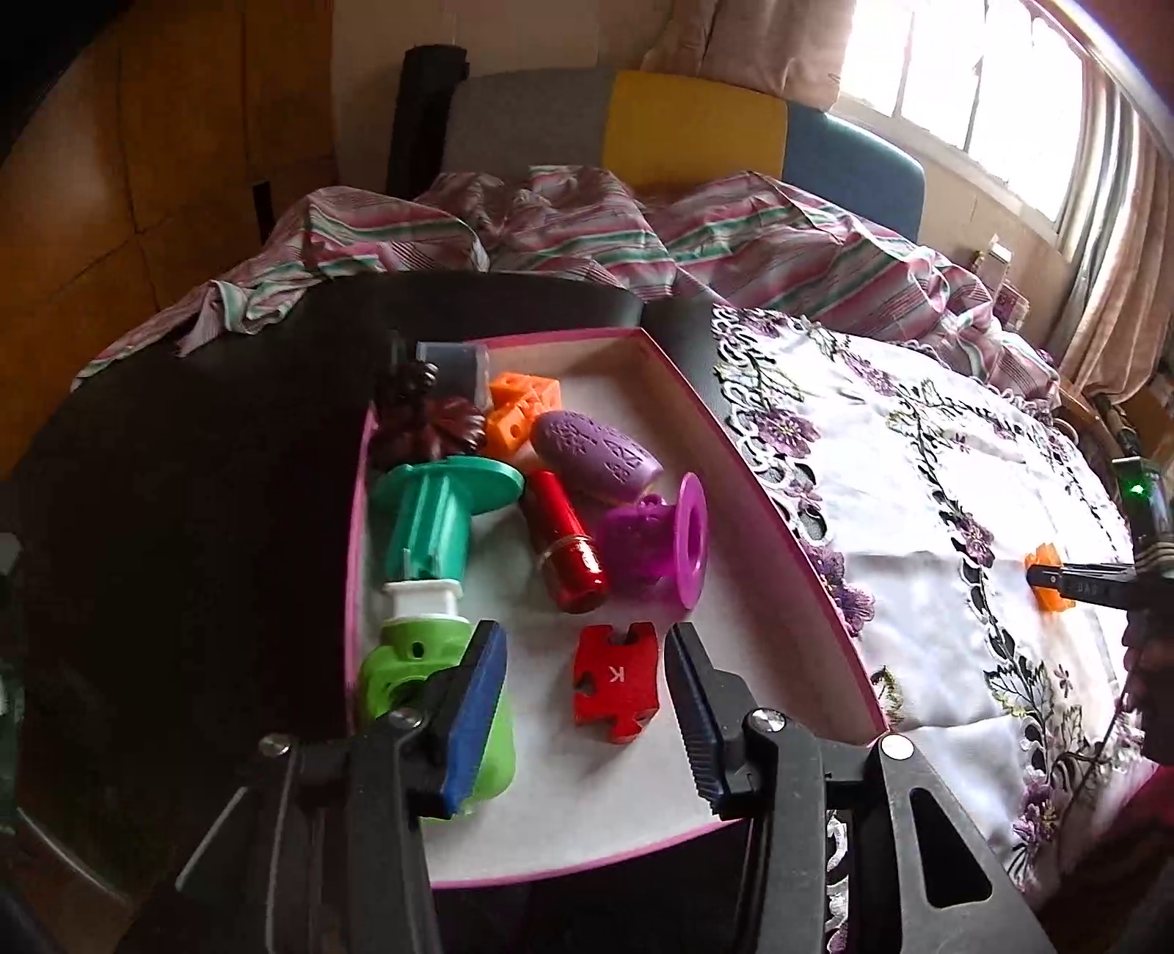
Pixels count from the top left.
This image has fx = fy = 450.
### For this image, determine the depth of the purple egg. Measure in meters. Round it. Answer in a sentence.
The photo places the purple egg at a depth of 0.22 meters.

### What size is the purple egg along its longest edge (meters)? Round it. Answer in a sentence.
Lengthwise, the purple egg comes in at around 0.07 meters.

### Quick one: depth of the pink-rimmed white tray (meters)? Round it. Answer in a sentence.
The depth of the pink-rimmed white tray is 0.14 meters.

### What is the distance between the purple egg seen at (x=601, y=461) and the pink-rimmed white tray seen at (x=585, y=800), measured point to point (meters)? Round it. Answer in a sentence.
The estimated distance from the pink-rimmed white tray seen at (x=585, y=800) to the purple egg seen at (x=601, y=461) is 0.15 meters.

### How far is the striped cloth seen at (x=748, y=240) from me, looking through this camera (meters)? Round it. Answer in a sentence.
The camera is separated from the striped cloth seen at (x=748, y=240) by 0.59 meters.

